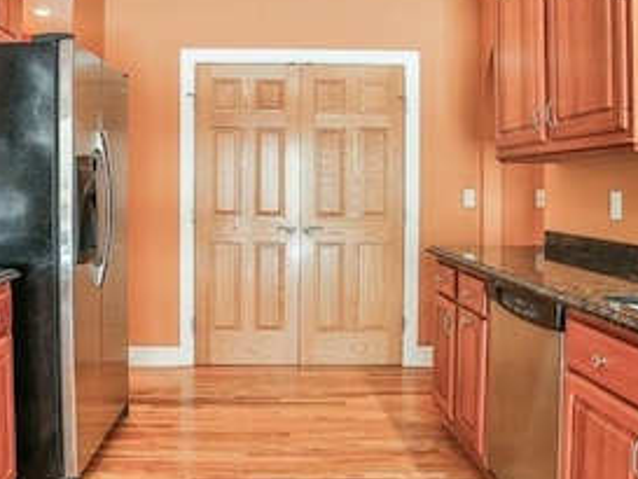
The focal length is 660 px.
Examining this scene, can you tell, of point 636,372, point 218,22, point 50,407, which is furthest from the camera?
point 218,22

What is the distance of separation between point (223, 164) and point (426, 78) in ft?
4.91

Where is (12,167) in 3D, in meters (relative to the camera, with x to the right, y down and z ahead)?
(-1.18, -0.28, 2.41)

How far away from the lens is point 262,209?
14.5 feet

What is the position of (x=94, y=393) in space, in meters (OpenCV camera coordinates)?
(-0.98, 0.66, 2.82)

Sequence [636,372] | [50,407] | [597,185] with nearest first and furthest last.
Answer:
[636,372], [50,407], [597,185]

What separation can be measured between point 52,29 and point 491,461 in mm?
5372

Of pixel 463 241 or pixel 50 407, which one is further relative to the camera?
pixel 463 241

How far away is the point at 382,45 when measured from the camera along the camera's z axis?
441 cm

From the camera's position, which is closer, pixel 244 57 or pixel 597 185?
pixel 597 185

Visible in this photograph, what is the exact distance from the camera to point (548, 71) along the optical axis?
2712 mm

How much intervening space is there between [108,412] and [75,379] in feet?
1.78

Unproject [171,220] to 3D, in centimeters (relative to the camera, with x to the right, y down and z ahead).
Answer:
(-100, -13, 435)

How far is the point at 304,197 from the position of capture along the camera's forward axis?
14.5ft

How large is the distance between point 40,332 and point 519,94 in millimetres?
2253

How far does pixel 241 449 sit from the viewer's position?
3133 mm

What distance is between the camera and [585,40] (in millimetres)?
2429

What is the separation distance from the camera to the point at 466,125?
4564 mm

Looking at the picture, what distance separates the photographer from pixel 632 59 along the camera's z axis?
86.5 inches

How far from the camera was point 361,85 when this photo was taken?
441 centimetres

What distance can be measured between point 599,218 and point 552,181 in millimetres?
470

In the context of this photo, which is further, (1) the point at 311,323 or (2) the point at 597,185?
(1) the point at 311,323

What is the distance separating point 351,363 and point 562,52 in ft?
8.53
